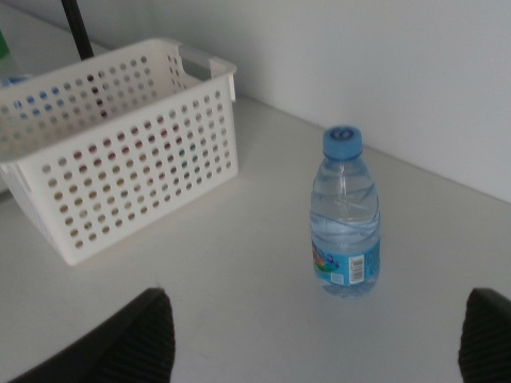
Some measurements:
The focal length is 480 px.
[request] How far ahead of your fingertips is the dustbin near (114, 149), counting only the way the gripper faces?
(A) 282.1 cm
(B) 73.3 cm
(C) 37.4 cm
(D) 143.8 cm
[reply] C
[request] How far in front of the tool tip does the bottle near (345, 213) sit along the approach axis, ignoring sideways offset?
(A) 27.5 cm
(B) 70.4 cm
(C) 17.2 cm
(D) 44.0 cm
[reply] A
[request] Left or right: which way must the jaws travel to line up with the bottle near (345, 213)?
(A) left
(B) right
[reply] B
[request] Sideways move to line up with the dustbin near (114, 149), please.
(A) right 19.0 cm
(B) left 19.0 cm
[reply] B
